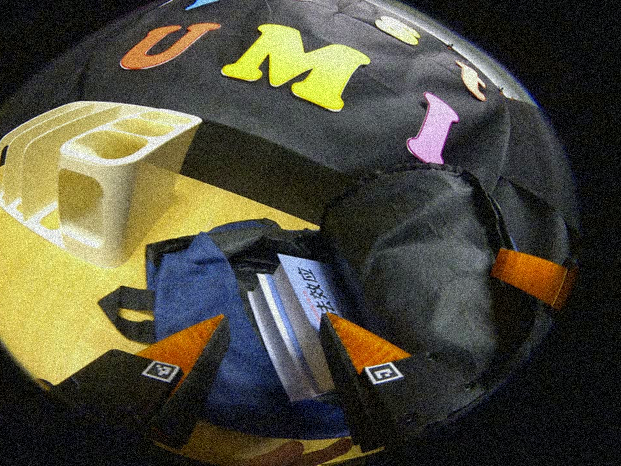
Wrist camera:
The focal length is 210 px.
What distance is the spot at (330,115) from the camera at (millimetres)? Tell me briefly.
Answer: That's 453 mm.
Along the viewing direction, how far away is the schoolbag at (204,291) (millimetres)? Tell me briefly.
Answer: Somewhere near 182 mm.
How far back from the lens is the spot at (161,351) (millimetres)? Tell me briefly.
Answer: It's about 67 mm away.
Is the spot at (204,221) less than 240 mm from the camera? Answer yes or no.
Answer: no
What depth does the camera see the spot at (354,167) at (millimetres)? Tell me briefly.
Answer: About 532 mm from the camera.
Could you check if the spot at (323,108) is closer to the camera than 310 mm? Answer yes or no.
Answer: no
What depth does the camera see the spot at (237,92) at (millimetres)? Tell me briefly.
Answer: Roughly 380 mm from the viewpoint.
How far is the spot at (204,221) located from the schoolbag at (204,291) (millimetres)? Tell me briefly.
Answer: About 203 mm, straight-line.
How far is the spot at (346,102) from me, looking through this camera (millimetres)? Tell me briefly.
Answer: The camera is 439 mm from the spot at (346,102).
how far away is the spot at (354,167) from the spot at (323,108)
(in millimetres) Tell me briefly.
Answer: roughly 204 mm
